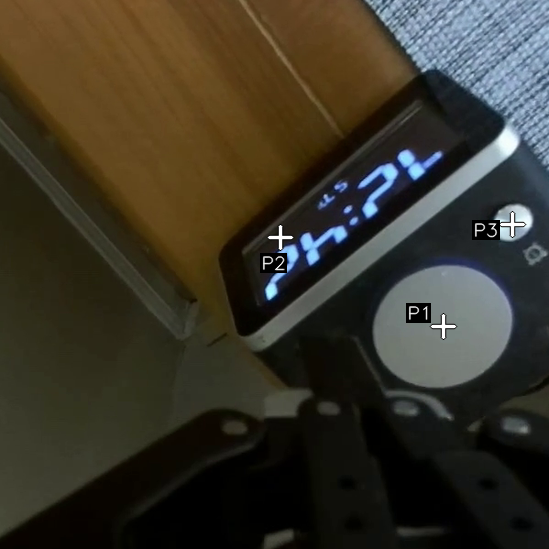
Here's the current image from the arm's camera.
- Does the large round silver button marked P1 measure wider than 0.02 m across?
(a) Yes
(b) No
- a
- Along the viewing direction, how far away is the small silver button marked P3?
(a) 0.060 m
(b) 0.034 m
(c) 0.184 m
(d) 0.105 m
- c
